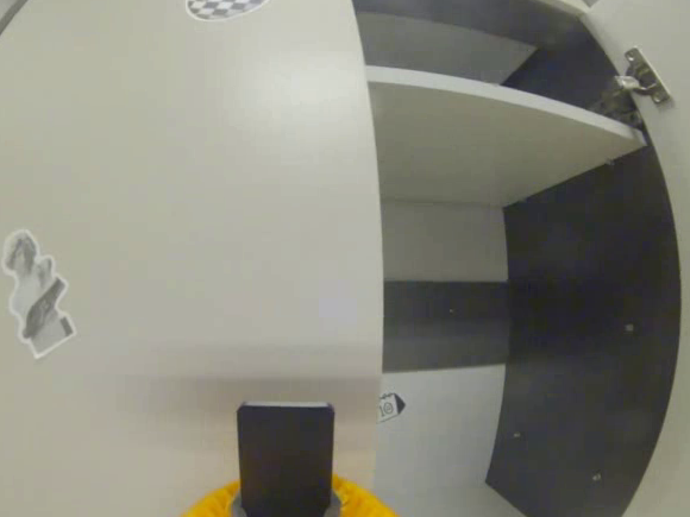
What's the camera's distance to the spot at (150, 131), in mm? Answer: approximately 149 millimetres
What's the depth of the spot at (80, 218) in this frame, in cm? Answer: approximately 13.3 centimetres
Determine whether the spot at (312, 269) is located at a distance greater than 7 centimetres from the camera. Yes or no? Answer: yes
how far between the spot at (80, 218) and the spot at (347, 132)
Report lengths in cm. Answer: approximately 12.6 centimetres
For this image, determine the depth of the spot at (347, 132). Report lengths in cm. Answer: approximately 16.3 centimetres
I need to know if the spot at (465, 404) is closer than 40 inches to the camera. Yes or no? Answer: yes
